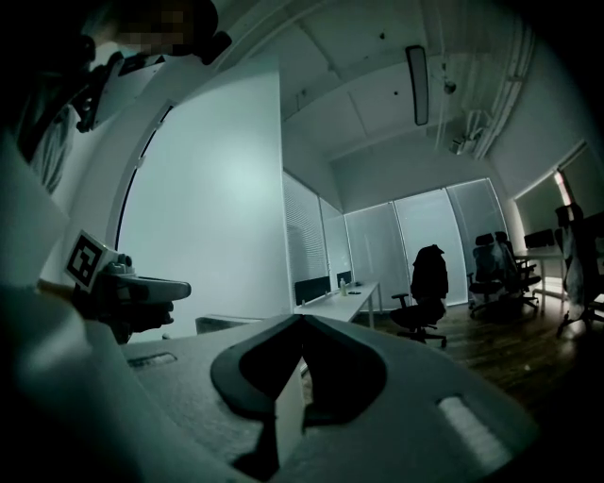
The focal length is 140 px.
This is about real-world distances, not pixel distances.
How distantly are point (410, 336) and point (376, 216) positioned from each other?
220.5cm

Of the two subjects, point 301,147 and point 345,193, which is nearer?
point 301,147

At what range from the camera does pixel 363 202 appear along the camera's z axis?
2804mm

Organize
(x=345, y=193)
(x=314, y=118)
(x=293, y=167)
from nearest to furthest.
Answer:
1. (x=293, y=167)
2. (x=314, y=118)
3. (x=345, y=193)

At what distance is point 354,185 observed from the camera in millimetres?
2932

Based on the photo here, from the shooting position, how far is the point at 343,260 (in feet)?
8.210

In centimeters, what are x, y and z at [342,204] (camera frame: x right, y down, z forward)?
(86.1, -87.1, 305.8)

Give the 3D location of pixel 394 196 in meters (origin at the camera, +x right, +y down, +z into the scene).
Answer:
(1.795, -0.924, 2.473)

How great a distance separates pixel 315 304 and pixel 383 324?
1.504m

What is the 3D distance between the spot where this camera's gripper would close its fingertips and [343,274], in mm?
2386

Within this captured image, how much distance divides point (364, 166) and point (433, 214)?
175.4cm

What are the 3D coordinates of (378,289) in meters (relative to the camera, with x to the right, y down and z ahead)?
(1.432, 0.878, 2.452)

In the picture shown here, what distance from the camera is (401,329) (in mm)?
1634

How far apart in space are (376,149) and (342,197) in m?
1.405

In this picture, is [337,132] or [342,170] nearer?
[337,132]

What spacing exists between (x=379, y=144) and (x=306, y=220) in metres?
2.744

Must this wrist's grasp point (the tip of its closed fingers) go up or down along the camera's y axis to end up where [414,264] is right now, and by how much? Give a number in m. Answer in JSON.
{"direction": "down", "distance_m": 0.219}

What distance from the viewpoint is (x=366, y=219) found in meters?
2.811

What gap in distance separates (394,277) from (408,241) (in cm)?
74.1

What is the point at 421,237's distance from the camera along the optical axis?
2191mm

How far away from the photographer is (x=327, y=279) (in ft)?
5.994

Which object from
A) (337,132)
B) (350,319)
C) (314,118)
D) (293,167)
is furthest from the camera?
(337,132)

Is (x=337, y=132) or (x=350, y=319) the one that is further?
(x=337, y=132)

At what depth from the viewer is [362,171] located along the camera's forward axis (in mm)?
2841

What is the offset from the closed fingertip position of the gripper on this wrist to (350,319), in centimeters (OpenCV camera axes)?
(31.8, 45.3, 74.5)

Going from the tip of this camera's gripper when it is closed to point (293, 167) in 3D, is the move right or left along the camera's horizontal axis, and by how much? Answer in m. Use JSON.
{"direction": "left", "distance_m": 0.121}

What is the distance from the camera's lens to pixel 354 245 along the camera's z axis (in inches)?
114.45
